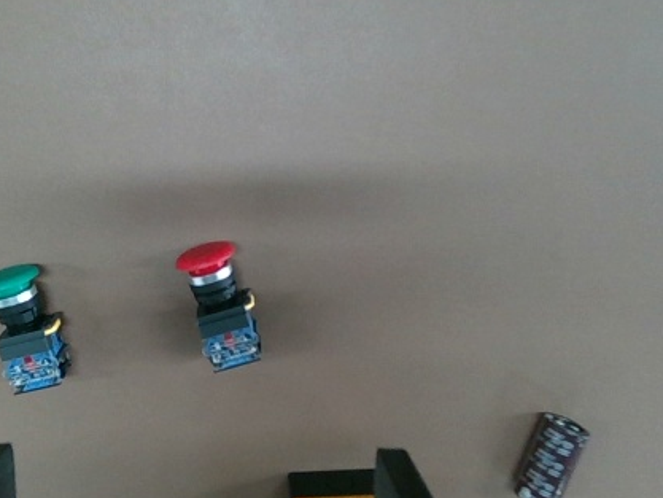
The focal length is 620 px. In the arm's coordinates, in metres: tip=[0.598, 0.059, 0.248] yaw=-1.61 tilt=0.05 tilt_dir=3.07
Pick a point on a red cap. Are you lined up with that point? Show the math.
Red cap: pixel (207, 256)
Where the gripper would land: (220, 275)
Gap right in the image ≈ -0.007 m
Gap up in the image ≈ 0.012 m
Image right, in the arm's axes = (cos(yaw), sin(yaw)) = (cos(-1.61), sin(-1.61)) = (-0.039, -0.999)
Image up, in the arm's axes = (-sin(yaw), cos(yaw)) = (0.999, -0.039)
Move = gap right · image right + gap up · image up = -0.007 · (-0.039, -0.999) + 0.012 · (0.999, -0.039) = (0.012, 0.007) m
Goal = tip + move = (0.598, 0.059) + (0.012, 0.007) = (0.610, 0.066) m
Distance to move = √(0.012² + 0.007²) = 0.014 m
Lined up (within 0.02 m)? 0.014 < 0.02, so yes
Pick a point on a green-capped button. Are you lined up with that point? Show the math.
Green-capped button: pixel (11, 280)
Where the gripper would land: (220, 275)
Gap right in the image ≈ -0.129 m
Gap up in the image ≈ -0.001 m
Image right, in the arm's axes = (cos(yaw), sin(yaw)) = (cos(-1.61), sin(-1.61)) = (-0.039, -0.999)
Image up, in the arm's axes = (-sin(yaw), cos(yaw)) = (0.999, -0.039)
Move = gap right · image right + gap up · image up = -0.129 · (-0.039, -0.999) + (-0.001) · (0.999, -0.039) = (0.004, 0.129) m
Goal = tip + move = (0.598, 0.059) + (0.004, 0.129) = (0.602, 0.188) m
Distance to move = √(0.004² + 0.129²) = 0.129 m
Lined up (within 0.02 m)? 0.129 ≥ 0.02, so no
